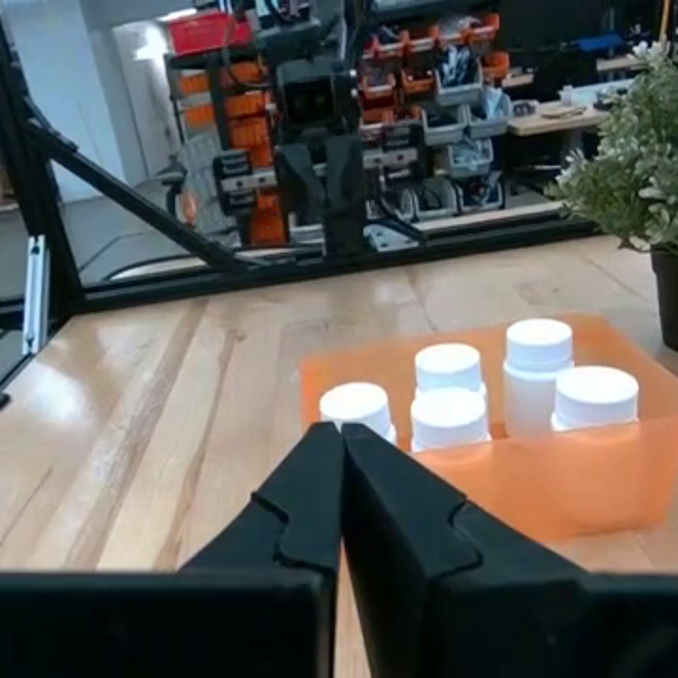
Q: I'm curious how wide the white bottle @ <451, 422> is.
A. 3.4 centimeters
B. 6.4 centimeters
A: A.
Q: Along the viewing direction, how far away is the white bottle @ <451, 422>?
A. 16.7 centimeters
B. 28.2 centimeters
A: B.
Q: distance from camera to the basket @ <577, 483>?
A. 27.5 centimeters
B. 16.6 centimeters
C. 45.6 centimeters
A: A.
